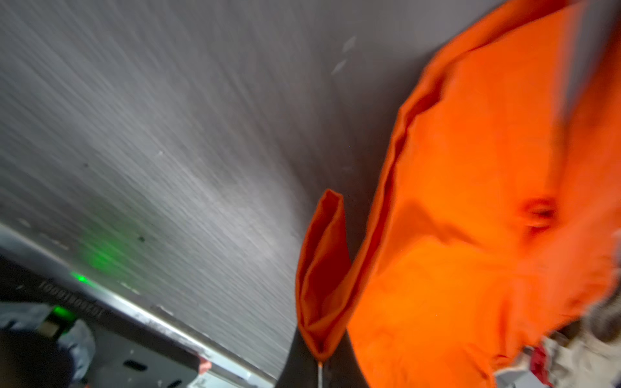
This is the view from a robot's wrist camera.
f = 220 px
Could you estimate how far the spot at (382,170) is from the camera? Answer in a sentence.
The spot at (382,170) has a depth from the camera of 15.0 centimeters.
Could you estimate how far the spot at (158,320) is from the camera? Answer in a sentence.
The spot at (158,320) has a depth from the camera of 14.4 centimeters.
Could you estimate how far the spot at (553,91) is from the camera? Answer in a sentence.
The spot at (553,91) has a depth from the camera of 17.1 centimeters.
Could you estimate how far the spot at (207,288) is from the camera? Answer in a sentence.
The spot at (207,288) has a depth from the camera of 14.8 centimeters.
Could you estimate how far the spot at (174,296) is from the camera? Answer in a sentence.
The spot at (174,296) has a depth from the camera of 14.2 centimeters.
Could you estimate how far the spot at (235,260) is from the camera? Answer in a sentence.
The spot at (235,260) has a depth from the camera of 14.6 centimeters.
